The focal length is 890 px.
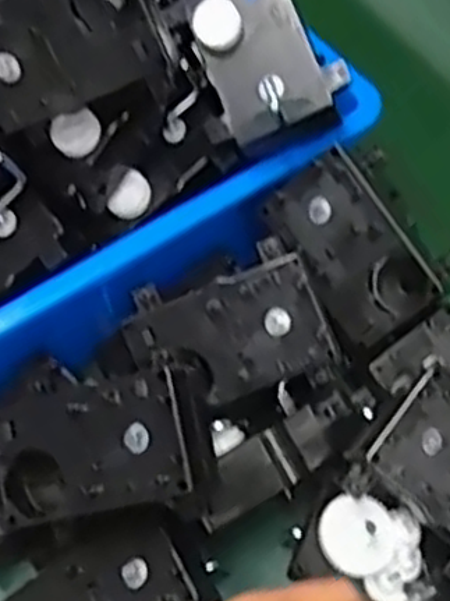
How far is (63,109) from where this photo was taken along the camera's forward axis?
0.489 metres

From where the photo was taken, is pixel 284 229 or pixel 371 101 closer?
pixel 284 229

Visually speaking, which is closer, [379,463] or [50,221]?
[379,463]

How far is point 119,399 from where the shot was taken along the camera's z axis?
422mm

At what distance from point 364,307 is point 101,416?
153 millimetres

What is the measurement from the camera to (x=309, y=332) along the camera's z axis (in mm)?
463

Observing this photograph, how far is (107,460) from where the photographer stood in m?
0.419

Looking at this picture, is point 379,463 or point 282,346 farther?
point 282,346

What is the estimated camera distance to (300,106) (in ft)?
1.637

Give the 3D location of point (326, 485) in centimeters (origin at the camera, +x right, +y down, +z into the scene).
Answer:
(5.3, 9.7, 46.0)

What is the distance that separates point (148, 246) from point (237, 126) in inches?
3.26

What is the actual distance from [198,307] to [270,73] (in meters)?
0.142

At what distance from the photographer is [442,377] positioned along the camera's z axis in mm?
423

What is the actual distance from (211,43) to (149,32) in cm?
6.3

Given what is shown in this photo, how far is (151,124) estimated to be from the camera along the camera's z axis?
526mm

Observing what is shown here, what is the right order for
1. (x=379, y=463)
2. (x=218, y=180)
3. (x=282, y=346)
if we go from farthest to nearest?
(x=218, y=180), (x=282, y=346), (x=379, y=463)

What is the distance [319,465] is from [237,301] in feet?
0.316

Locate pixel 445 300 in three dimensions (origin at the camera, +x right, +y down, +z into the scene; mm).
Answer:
(120, 0, 481)

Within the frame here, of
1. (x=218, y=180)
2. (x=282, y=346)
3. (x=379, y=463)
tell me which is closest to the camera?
(x=379, y=463)

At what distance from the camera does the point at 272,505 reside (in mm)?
464

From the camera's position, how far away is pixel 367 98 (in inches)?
21.68

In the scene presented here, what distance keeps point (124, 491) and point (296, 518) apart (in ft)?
0.333

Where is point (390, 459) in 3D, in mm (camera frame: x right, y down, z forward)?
(78, 75, 410)
